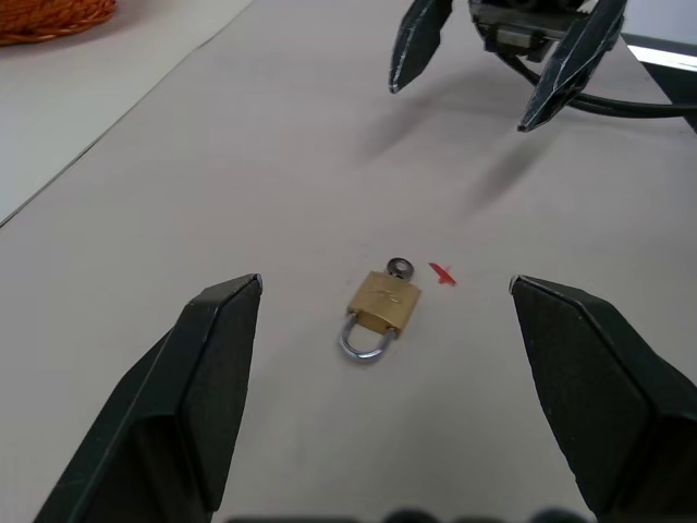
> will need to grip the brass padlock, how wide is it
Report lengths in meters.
around 0.023 m
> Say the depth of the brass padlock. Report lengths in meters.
around 0.172 m
